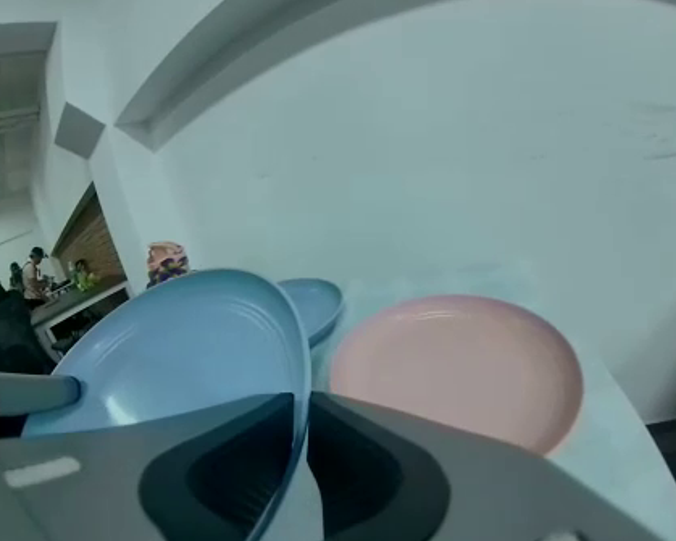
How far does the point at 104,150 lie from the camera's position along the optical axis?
26.90 inches

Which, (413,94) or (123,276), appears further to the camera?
(123,276)

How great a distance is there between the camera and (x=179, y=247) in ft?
1.610

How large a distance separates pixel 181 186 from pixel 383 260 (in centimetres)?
83.5

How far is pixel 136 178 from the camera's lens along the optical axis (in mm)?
755

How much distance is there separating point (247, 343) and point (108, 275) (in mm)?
2333

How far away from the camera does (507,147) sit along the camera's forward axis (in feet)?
1.433

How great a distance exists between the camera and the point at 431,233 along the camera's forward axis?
1.868ft

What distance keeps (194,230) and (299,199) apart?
1.780 ft

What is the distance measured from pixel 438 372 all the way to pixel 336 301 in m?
0.210

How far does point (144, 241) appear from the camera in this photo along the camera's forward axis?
79.9 centimetres

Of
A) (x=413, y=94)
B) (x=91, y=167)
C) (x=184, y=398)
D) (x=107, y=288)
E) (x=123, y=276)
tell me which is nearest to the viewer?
(x=184, y=398)

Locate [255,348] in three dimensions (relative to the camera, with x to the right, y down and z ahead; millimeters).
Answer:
(-52, 50, 147)

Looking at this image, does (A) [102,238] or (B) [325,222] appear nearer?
(B) [325,222]

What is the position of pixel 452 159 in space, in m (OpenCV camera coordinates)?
(0.254, -0.240, 0.490)

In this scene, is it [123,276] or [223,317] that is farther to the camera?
[123,276]

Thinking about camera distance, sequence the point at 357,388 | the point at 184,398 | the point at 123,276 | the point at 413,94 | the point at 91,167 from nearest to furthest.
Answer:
the point at 184,398, the point at 357,388, the point at 413,94, the point at 91,167, the point at 123,276

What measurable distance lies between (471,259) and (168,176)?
44.68 inches

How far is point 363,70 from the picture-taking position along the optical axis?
0.471m

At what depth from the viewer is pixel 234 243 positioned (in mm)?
836

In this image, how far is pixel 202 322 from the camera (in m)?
0.163

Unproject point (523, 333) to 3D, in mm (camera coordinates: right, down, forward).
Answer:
(210, 69, 242)

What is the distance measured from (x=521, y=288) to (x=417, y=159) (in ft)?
1.117
